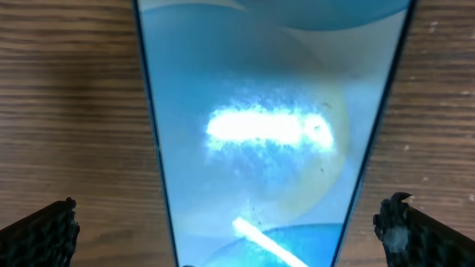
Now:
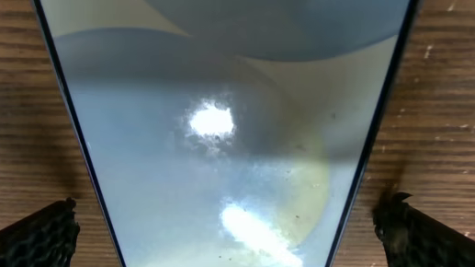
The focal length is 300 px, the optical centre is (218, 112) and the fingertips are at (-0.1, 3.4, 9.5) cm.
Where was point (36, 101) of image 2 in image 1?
[112, 67]
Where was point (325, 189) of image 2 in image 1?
[346, 143]
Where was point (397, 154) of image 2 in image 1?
[408, 117]
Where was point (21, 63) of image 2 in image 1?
[106, 35]
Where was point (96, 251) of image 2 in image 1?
[144, 207]
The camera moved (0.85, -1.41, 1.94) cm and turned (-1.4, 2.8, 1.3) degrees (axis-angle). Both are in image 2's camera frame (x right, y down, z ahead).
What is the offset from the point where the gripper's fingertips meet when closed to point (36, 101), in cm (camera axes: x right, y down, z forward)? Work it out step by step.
Match in image 1: (112, 67)
Lens distortion: small
With the camera's turn undone = (112, 67) rotated by (1.4, -2.8, -1.3) degrees = (94, 61)
Parallax in x = 94 - 36 = 58 px
Pixels from centre = 94 - 218 = -124 px
Depth = (focal length * move right - pixels from centre * move ahead) / parallax = (300 * 0.85 - (-124) * 1.94) / 58 = (255 - (-240.56)) / 58 = 495.56 / 58 = 8.5 cm
Right of the camera = (x - centre x) * depth / focal length = (36 - 218) * 8.5 / 300 = -5.2 cm
Down from the camera = (y - centre y) * depth / focal length = (101 - 112) * 8.5 / 300 = -0.3 cm
Offset = (right, down, depth) - fingertips = (-5.2, -0.3, 8.5) - (-0.1, 3.4, 9.5) = (-5.1, -3.7, -1.0) cm
Would the fingertips close on that exact spot? no
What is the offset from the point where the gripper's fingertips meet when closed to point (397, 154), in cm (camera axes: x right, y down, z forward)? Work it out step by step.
Match in image 1: (408, 117)
Lens distortion: small
With the camera's turn undone = (408, 117) rotated by (1.4, -2.8, -1.3) degrees = (388, 106)
Parallax in y = 106 - 154 = -48 px
Pixels from centre = 106 - 112 = -6 px
Depth = (focal length * move down - pixels from centre * move ahead) / parallax = (300 * (-1.41) - (-6) * 1.94) / (-48) = (-423 - (-11.64)) / (-48) = -411.36 / (-48) = 8.6 cm
Right of the camera = (x - centre x) * depth / focal length = (397 - 218) * 8.6 / 300 = 5.1 cm
Down from the camera = (y - centre y) * depth / focal length = (154 - 112) * 8.6 / 300 = 1.2 cm
Offset = (right, down, depth) - fingertips = (5.1, 1.2, 8.6) - (-0.1, 3.4, 9.5) = (5.2, -2.2, -0.9) cm
Would the fingertips close on that exact spot? no
